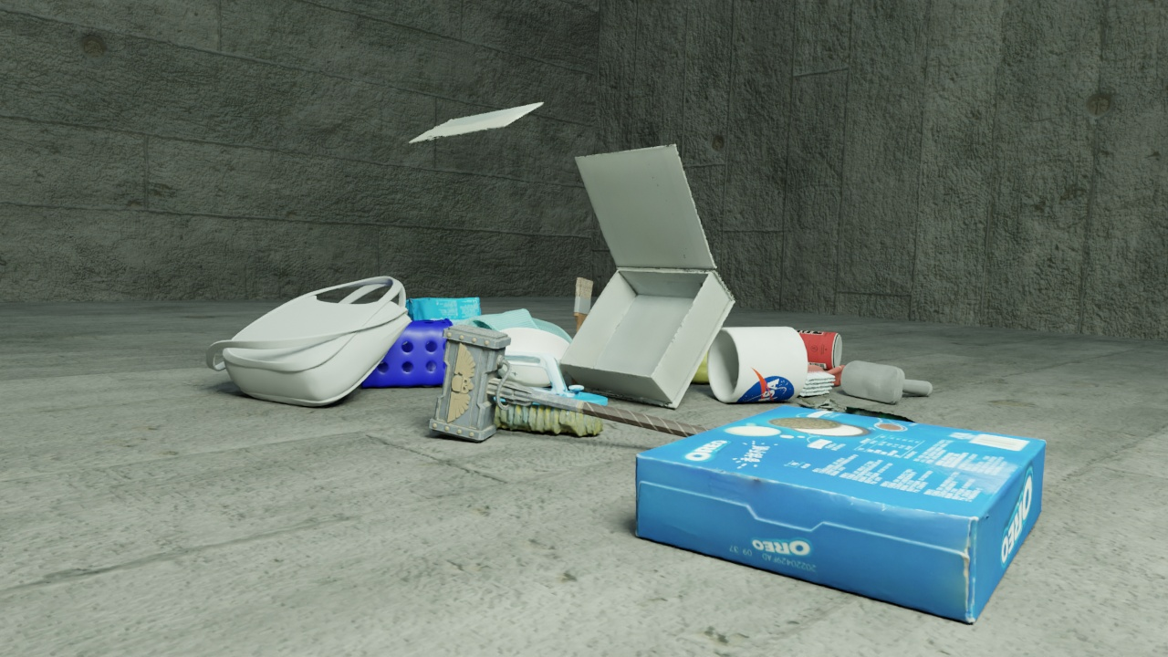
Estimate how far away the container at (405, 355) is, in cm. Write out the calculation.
Edges: (362, 383), (442, 383)
Real size across the line of sight ≈ 10.3 cm
Apparent size = 442 - 362 = 80 px
Focal length ≈ 840 px
Distance = focal length × real size / apparent size = 840 × 10.3 / 80 = 108.2 cm
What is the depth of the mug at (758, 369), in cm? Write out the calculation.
Edges: (708, 363), (808, 363)
Real size across the line of sight ≈ 12.5 cm
Apparent size = 808 - 708 = 100 px
Distance = focal length × real size / apparent size = 840 × 12.5 / 100 = 105.0 cm
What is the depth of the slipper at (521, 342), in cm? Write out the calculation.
Edges: (455, 322), (545, 370)
Real size across the line of sight ≈ 14.9 cm
Apparent size = √((545 - 455)² + (370 - 322)²) = 102 px
Distance = focal length × real size / apparent size = 840 × 14.9 / 102 = 122.7 cm
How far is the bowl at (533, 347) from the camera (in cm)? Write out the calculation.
Edges: (504, 350), (566, 350)
Real size across the line of sight ≈ 8.0 cm
Apparent size = 566 - 504 = 62 px
Distance = focal length × real size / apparent size = 840 × 8.0 / 62 = 108.4 cm
